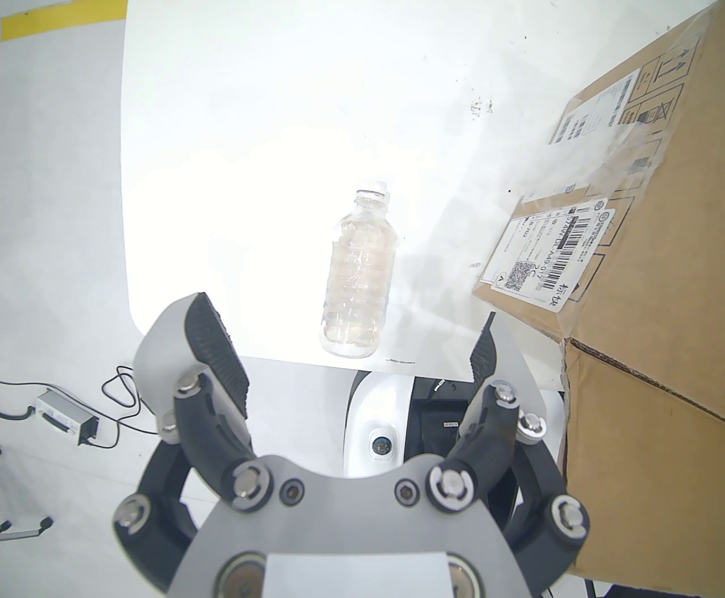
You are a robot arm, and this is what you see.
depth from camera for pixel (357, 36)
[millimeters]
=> 268 mm
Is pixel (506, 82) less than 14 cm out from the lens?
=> no
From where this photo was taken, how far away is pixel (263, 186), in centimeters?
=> 30.6 cm
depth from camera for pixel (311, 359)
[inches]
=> 13.7 in
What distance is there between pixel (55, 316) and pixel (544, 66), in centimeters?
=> 165.0 cm
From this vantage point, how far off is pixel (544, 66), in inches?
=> 10.4 in
